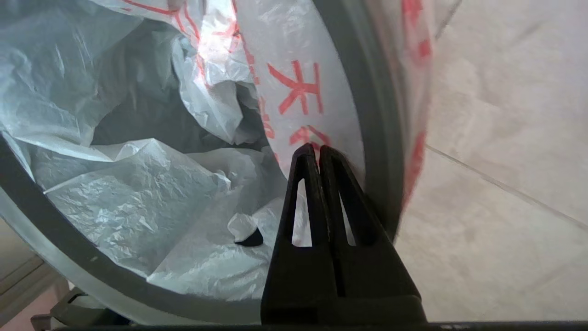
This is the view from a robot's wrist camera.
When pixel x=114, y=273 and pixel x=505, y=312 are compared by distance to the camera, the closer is pixel x=114, y=273.
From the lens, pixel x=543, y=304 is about 16.3 in away.
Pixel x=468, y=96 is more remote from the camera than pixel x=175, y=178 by 4.0 in.
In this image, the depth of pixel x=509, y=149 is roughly 13.1 in.
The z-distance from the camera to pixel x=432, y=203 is 15.6 in.
